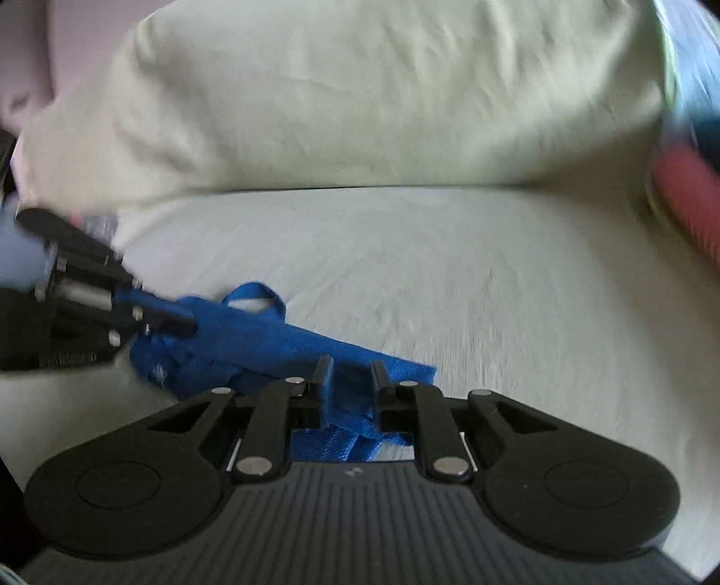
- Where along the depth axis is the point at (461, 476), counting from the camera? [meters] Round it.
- 0.06m
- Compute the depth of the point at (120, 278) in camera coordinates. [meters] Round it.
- 0.12m
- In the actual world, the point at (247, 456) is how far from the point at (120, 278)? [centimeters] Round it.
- 11cm
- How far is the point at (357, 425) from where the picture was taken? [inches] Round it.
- 4in
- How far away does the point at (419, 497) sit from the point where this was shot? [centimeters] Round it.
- 5cm
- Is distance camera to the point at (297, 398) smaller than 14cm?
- yes
